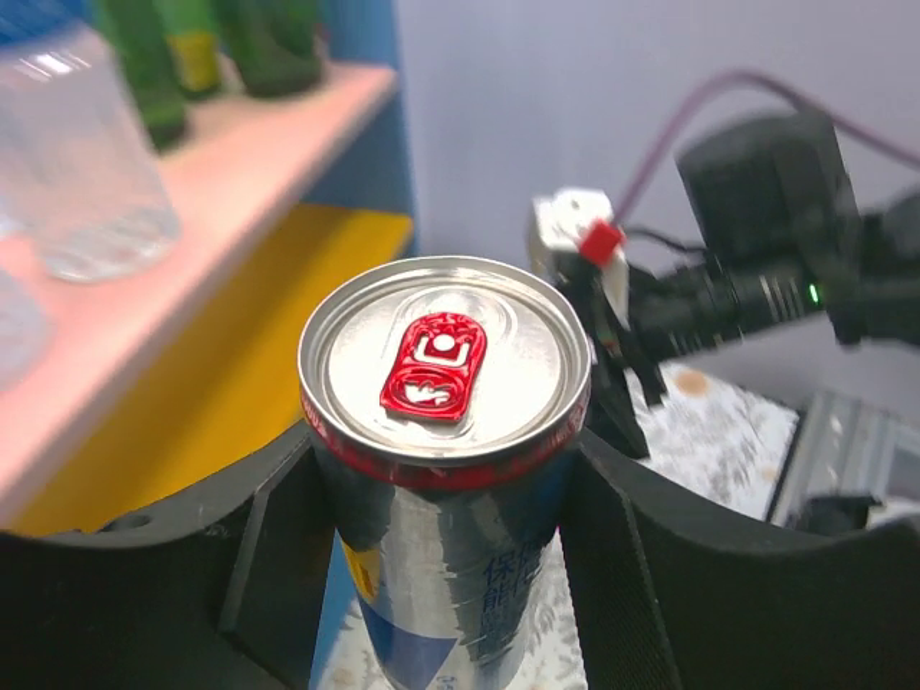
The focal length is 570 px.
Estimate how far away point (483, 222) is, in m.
0.830
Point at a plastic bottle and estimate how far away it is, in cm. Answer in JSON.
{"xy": [81, 180], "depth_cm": 22.2}
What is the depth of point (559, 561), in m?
0.564
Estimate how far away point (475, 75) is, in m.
0.692
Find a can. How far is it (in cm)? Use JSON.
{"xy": [446, 365], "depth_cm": 9.7}
